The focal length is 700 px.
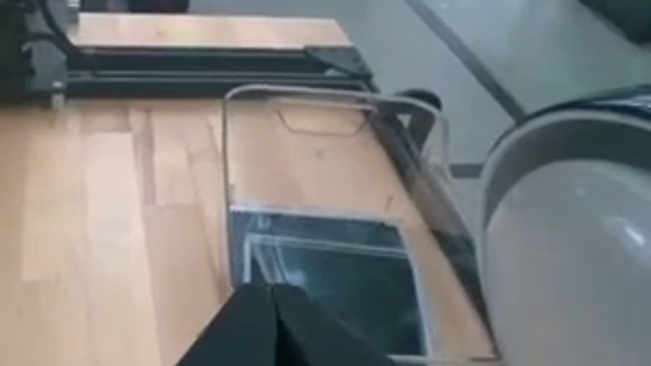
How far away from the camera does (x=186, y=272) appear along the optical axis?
20.13 inches

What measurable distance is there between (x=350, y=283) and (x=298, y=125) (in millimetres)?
213

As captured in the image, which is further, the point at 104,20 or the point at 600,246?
the point at 104,20

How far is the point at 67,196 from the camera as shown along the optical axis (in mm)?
546

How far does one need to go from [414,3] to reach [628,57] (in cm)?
90.2

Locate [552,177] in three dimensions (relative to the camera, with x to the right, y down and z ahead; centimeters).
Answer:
(5.0, -0.1, 16.9)

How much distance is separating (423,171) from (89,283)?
320 millimetres

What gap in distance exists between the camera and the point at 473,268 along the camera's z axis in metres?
0.584

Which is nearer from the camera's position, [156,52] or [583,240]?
[583,240]

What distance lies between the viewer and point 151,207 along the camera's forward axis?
0.557 metres

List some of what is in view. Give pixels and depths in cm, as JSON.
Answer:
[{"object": "bin", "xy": [320, 123], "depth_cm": 70.9}]

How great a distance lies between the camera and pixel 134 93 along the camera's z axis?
67.7 centimetres

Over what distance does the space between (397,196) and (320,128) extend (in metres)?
0.114

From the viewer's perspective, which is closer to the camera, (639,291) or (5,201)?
(639,291)

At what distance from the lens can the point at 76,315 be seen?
45.4 cm

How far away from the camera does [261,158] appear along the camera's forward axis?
0.643 m

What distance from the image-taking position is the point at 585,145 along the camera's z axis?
6.14 inches

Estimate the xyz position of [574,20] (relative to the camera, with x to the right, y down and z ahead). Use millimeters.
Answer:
(1092, -730, 3407)
